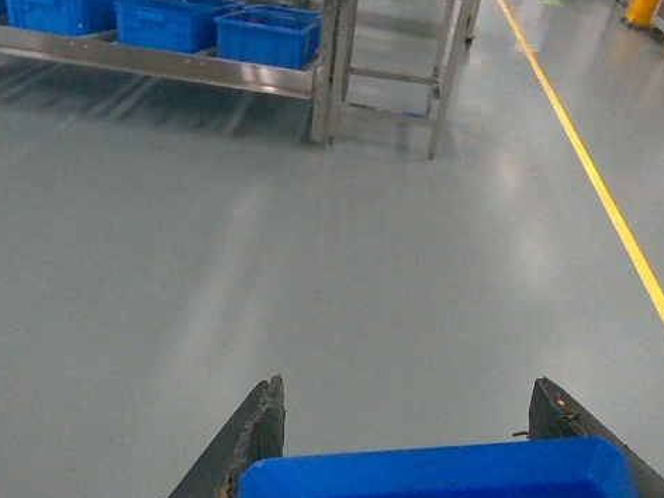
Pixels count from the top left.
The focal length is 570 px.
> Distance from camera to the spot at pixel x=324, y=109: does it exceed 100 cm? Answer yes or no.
Yes.
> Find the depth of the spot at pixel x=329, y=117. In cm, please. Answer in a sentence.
From the viewpoint of this photo, the spot at pixel x=329, y=117 is 255.5 cm away.
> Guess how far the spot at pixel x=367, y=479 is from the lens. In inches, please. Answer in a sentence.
The depth of the spot at pixel x=367, y=479 is 2.5 in.
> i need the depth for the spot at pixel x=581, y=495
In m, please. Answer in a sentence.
In camera coordinates, the spot at pixel x=581, y=495 has a depth of 0.065 m.
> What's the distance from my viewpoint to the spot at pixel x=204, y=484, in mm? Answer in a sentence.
The estimated depth of the spot at pixel x=204, y=484 from the camera is 68 mm.
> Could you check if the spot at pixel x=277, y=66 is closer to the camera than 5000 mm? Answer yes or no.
Yes.
